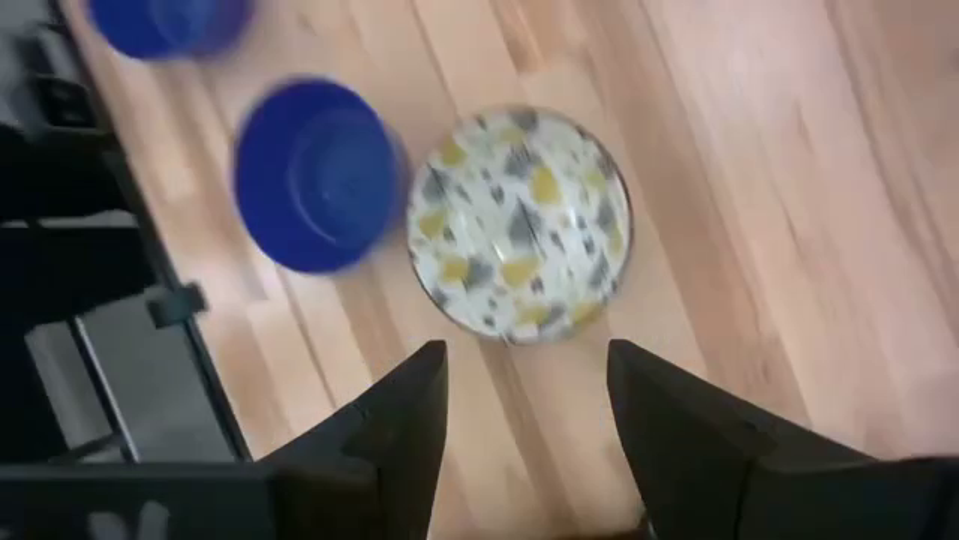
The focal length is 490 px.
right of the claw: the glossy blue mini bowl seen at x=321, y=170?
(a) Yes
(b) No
b
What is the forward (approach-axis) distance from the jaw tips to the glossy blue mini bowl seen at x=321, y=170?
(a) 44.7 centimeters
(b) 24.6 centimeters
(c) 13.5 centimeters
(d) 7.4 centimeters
b
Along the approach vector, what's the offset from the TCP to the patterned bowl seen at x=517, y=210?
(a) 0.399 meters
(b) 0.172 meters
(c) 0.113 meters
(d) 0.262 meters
b
